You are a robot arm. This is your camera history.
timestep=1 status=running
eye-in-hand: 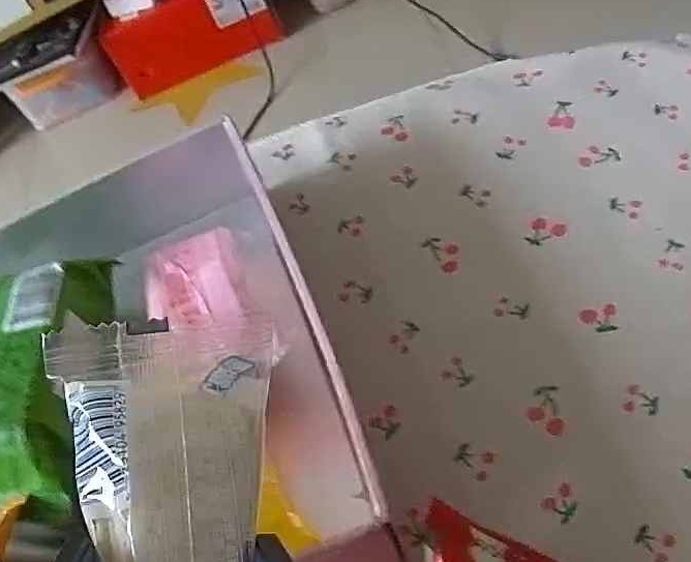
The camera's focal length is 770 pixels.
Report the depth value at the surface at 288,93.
The depth is 96.4 centimetres.
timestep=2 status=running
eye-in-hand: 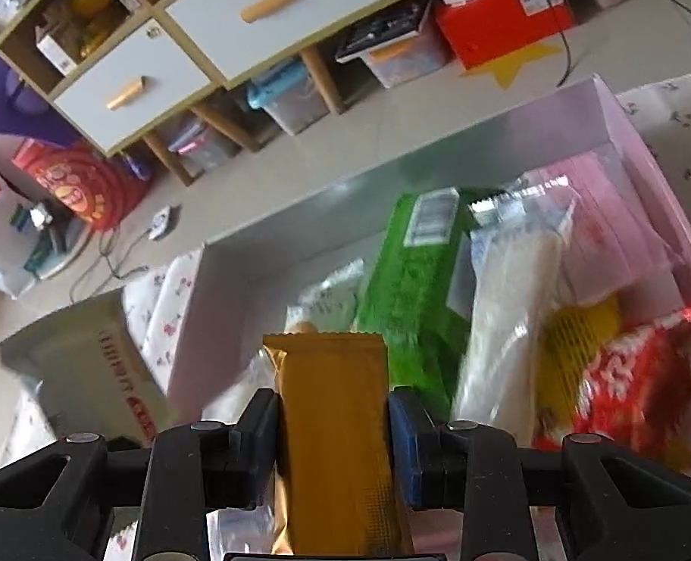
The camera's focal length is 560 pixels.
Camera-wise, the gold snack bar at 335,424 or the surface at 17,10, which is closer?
The gold snack bar at 335,424, it seems.
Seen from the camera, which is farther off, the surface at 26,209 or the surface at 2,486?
The surface at 26,209 sits farther back.
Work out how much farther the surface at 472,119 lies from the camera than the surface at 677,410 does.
It's 75.0 centimetres deeper.
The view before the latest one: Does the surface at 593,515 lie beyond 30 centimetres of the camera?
nope
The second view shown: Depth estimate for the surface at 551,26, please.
It's 88.0 centimetres away.
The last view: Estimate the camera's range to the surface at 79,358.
Somewhere near 19.4 centimetres.
